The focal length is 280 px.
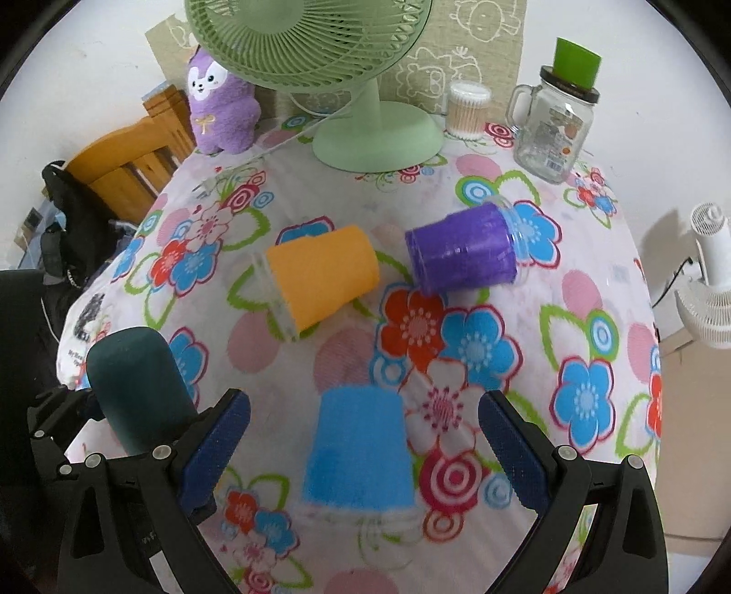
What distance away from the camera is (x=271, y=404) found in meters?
0.20

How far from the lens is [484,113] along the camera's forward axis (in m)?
0.27

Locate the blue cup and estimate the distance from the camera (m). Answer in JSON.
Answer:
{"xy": [359, 452], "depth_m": 0.132}

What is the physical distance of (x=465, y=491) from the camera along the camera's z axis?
0.16 meters

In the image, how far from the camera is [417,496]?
0.17 metres

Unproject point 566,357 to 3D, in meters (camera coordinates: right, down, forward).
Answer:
(0.170, 0.038, 0.189)

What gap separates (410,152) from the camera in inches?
11.40

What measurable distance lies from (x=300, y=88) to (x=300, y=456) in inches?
12.73

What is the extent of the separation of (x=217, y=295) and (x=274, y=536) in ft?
0.74

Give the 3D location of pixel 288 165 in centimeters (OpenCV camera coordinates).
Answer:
(-9.9, -19.3, 32.4)

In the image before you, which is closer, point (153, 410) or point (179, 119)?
point (153, 410)

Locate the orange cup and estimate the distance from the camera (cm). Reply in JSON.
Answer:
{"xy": [319, 278], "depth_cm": 18.1}

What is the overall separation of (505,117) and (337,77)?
29.4 cm

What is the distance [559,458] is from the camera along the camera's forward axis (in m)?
0.06

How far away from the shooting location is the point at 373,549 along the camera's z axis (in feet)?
0.49

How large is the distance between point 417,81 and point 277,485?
513 mm

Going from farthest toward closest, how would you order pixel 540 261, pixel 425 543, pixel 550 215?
pixel 550 215, pixel 540 261, pixel 425 543

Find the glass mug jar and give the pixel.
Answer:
(554, 133)

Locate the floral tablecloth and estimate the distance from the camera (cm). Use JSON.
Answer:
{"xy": [457, 192], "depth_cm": 27.1}

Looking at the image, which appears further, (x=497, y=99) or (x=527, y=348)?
(x=497, y=99)

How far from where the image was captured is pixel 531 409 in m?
0.18
